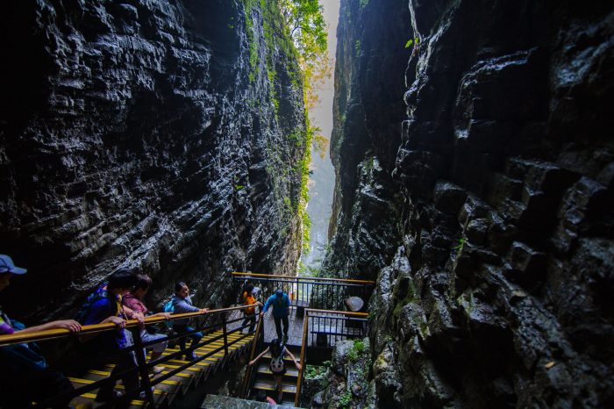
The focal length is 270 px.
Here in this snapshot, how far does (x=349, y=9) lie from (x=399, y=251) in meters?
14.3

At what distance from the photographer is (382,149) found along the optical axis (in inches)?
347

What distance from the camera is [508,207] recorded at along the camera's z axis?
3.33 meters

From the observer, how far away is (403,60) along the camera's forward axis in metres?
7.52

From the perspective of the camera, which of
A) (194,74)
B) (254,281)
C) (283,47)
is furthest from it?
(283,47)

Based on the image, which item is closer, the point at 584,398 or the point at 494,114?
the point at 584,398

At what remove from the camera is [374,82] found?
27.8ft

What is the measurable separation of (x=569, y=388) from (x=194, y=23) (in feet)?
30.3

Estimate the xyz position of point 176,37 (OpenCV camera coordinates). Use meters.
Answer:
(-2.93, -3.76, 6.04)

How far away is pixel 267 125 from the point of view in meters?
12.2

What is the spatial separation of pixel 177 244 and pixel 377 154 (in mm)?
7058

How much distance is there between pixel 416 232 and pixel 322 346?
4.34 meters

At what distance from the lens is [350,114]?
11.7 metres

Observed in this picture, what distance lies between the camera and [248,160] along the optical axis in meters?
10.5

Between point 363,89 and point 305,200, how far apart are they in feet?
34.5

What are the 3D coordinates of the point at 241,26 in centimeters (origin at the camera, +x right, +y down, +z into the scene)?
(-207, -563, 851)

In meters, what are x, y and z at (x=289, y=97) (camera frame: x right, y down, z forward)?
(-0.94, -5.84, 14.71)

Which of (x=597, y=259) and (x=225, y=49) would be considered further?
(x=225, y=49)

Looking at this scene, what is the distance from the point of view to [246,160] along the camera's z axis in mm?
10242

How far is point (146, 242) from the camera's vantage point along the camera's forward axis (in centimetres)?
531

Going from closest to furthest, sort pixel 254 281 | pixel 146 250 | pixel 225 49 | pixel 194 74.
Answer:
1. pixel 146 250
2. pixel 194 74
3. pixel 225 49
4. pixel 254 281

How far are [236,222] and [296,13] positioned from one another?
1356 cm

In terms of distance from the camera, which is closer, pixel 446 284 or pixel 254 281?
pixel 446 284
